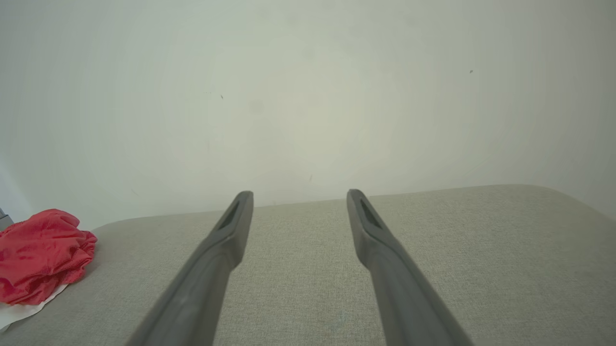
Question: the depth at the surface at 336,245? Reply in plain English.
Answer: I'd say 34.1cm.

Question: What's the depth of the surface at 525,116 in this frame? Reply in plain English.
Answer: 50.0cm from the camera.

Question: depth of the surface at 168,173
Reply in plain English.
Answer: The camera is 70.3cm from the surface at 168,173.

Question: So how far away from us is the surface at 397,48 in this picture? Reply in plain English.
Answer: 49.4cm or so.

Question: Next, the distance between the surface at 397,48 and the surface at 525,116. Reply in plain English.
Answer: Somewhere around 31.8cm.

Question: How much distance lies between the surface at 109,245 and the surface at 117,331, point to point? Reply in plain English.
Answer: Estimated: 27.9cm.

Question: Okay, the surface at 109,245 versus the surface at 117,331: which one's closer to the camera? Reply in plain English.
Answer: The surface at 117,331 is nearer the lens.

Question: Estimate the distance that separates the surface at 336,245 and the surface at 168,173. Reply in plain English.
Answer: roughly 60.2cm

